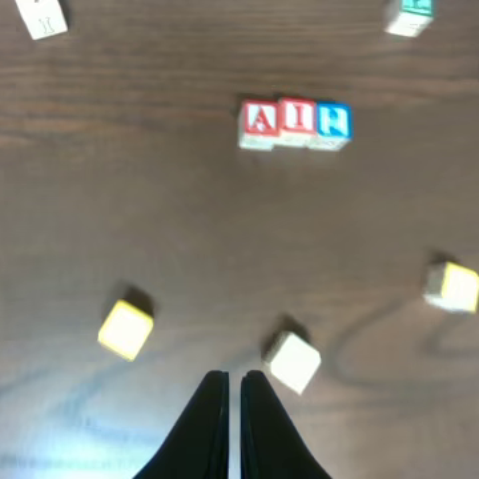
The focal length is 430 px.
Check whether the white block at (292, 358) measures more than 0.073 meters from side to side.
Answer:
no
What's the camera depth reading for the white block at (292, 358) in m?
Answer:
0.328 meters
